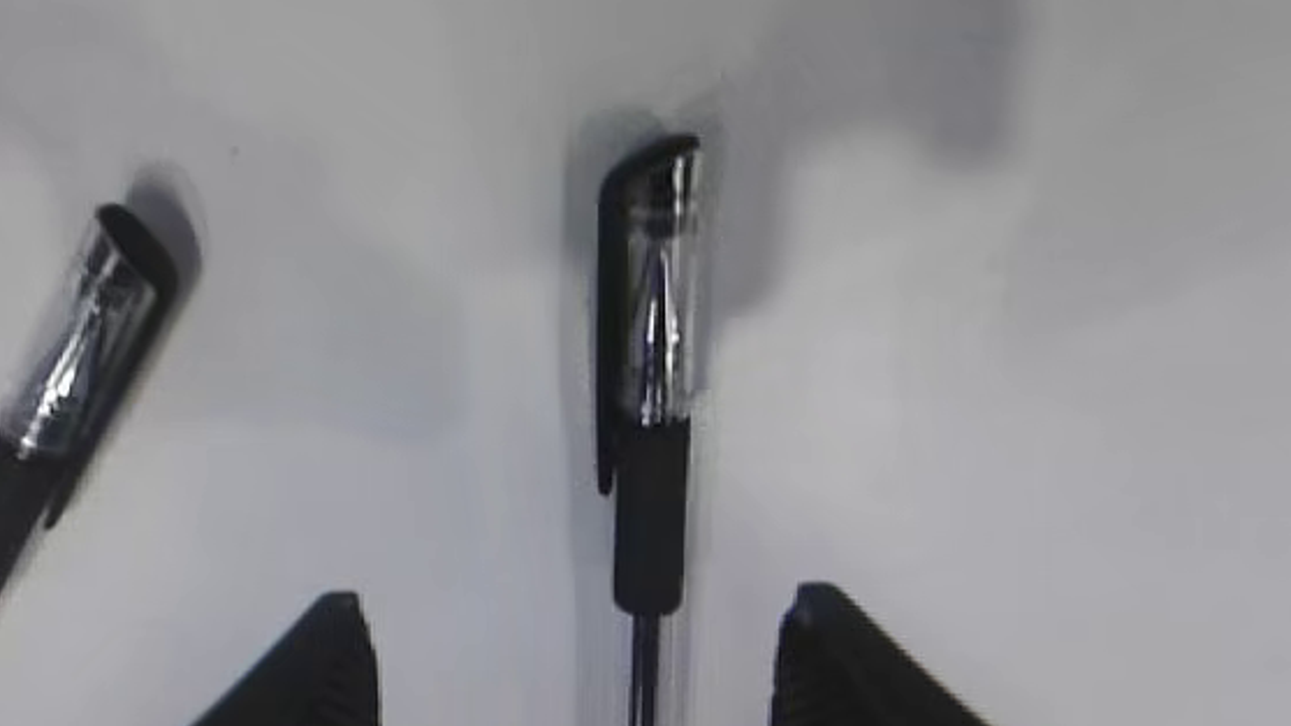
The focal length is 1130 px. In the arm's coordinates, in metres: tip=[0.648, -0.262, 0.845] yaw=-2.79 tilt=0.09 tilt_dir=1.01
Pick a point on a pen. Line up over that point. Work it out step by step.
Pen: at (117, 298)
Spot straight below the gripper: (584, 415)
Error right in the picture ≈ -0.062 m
Error up in the picture ≈ 0.016 m
Picture right, in the arm's axes = (cos(yaw), sin(yaw)) = (cos(-2.79), sin(-2.79)) = (-0.939, -0.344)
Picture up, in the arm's axes = (-sin(yaw), cos(yaw)) = (0.344, -0.939)
Move = error right × picture right + error up × picture up = -0.062 × (-0.939, -0.344) + 0.016 × (0.344, -0.939) = (0.064, 0.006) m
New position = tip + move = (0.648, -0.262) + (0.064, 0.006) = (0.712, -0.256) m
Distance to move = √(0.064² + 0.006²) = 0.064 m
Lined up before the move (within 0.02 m)? 0.064 ≥ 0.02, so no
